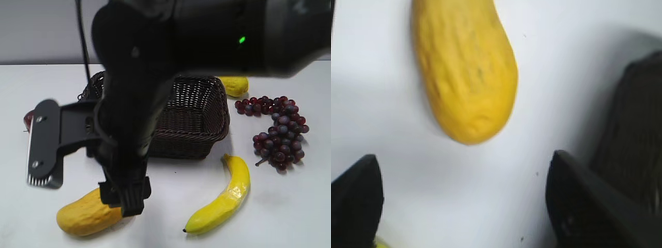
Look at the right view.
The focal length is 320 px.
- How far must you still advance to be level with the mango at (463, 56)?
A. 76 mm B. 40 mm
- A.
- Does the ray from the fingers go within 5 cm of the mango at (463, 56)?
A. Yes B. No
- A.
